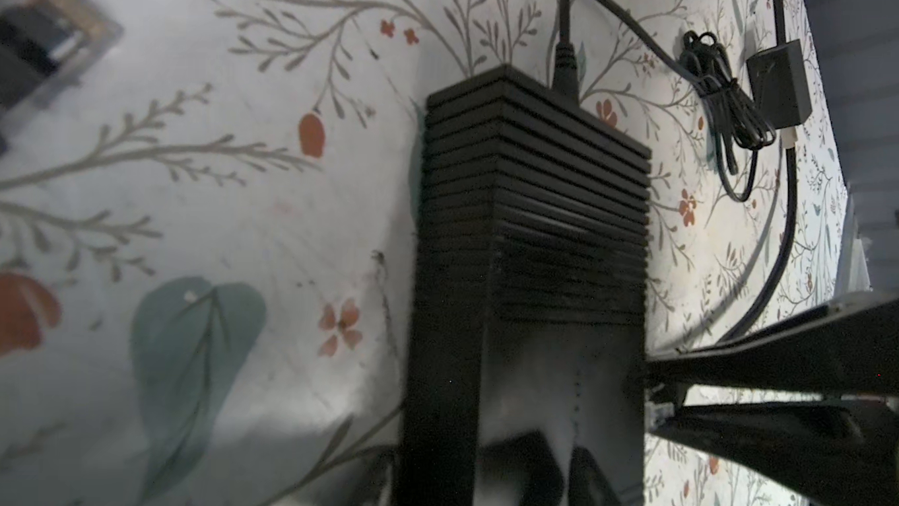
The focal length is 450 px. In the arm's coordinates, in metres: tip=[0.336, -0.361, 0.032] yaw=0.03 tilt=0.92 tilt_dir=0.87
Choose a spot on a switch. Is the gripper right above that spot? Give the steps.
Switch: pixel (568, 209)
Going straight down, the gripper lands at: (478, 479)
Gap right in the image ≈ 0.020 m
Gap up in the image ≈ 0.055 m
Image right, in the arm's axes = (cos(yaw), sin(yaw)) = (cos(0.03), sin(0.03)) = (1.000, 0.030)
Image up, in the arm's axes = (-sin(yaw), cos(yaw)) = (-0.030, 1.000)
Move = gap right × image right + gap up × image up = 0.020 × (1.000, 0.030) + 0.055 × (-0.030, 1.000) = (0.018, 0.056) m
Target = tip + move = (0.336, -0.361) + (0.018, 0.056) = (0.354, -0.305) m
Length of the move = √(0.018² + 0.056²) = 0.059 m
Lined up (within 0.02 m)? 0.059 ≥ 0.02, so no
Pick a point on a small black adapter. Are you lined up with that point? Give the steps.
Small black adapter: pixel (774, 90)
Going straight down, the gripper lands at: (478, 479)
Gap right in the image ≈ 0.260 m
Gap up in the image ≈ 0.161 m
Image right, in the arm's axes = (cos(yaw), sin(yaw)) = (cos(0.03), sin(0.03)) = (1.000, 0.030)
Image up, in the arm's axes = (-sin(yaw), cos(yaw)) = (-0.030, 1.000)
Move = gap right × image right + gap up × image up = 0.260 × (1.000, 0.030) + 0.161 × (-0.030, 1.000) = (0.255, 0.169) m
Target = tip + move = (0.336, -0.361) + (0.255, 0.169) = (0.591, -0.192) m
Length of the move = √(0.255² + 0.169²) = 0.306 m
Lined up (within 0.02 m)? 0.306 ≥ 0.02, so no
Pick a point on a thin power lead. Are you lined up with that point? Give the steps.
Thin power lead: pixel (565, 24)
Going straight down, the gripper lands at: (478, 479)
Gap right in the image ≈ 0.050 m
Gap up in the image ≈ 0.123 m
Image right, in the arm's axes = (cos(yaw), sin(yaw)) = (cos(0.03), sin(0.03)) = (1.000, 0.030)
Image up, in the arm's axes = (-sin(yaw), cos(yaw)) = (-0.030, 1.000)
Move = gap right × image right + gap up × image up = 0.050 × (1.000, 0.030) + 0.123 × (-0.030, 1.000) = (0.046, 0.124) m
Target = tip + move = (0.336, -0.361) + (0.046, 0.124) = (0.382, -0.237) m
Length of the move = √(0.046² + 0.124²) = 0.132 m
Lined up (within 0.02 m)? 0.132 ≥ 0.02, so no
